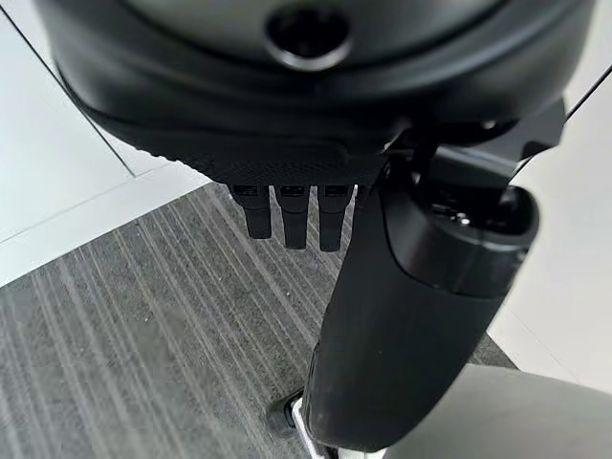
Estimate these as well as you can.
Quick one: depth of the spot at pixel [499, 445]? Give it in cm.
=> 9.5
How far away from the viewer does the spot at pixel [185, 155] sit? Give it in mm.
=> 65
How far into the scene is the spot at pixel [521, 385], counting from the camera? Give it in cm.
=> 10.7
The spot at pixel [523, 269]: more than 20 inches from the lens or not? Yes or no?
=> No.
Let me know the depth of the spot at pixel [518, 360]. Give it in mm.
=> 522
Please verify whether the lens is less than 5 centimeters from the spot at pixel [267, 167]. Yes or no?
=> No.
